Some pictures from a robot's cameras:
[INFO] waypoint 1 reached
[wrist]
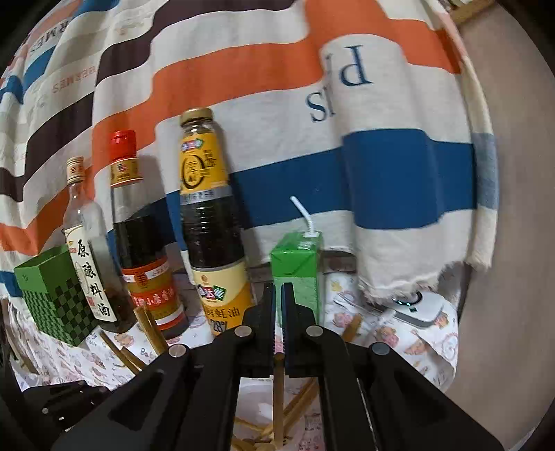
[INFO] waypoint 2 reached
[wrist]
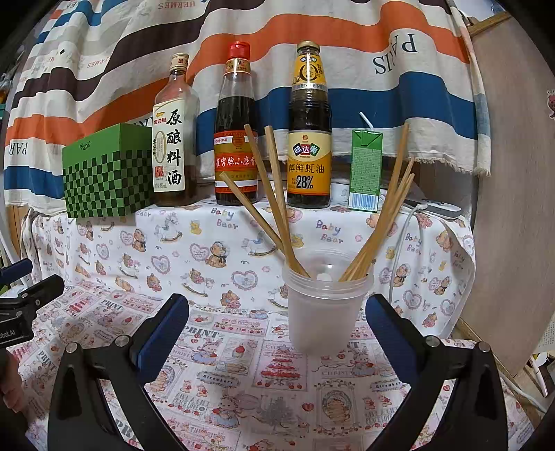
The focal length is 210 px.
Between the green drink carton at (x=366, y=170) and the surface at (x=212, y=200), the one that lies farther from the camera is the surface at (x=212, y=200).
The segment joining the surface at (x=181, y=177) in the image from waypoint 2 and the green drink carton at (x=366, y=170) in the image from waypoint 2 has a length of 25 cm.
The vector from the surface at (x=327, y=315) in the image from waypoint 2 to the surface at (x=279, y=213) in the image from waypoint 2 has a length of 10 cm.
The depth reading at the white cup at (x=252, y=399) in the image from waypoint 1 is 20 cm.
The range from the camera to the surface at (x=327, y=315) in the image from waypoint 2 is 18 cm.
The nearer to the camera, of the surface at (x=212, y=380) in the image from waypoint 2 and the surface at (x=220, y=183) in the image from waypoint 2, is the surface at (x=212, y=380) in the image from waypoint 2.
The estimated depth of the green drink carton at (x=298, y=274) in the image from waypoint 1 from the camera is 18 cm.
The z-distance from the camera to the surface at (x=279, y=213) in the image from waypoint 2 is 20 cm.
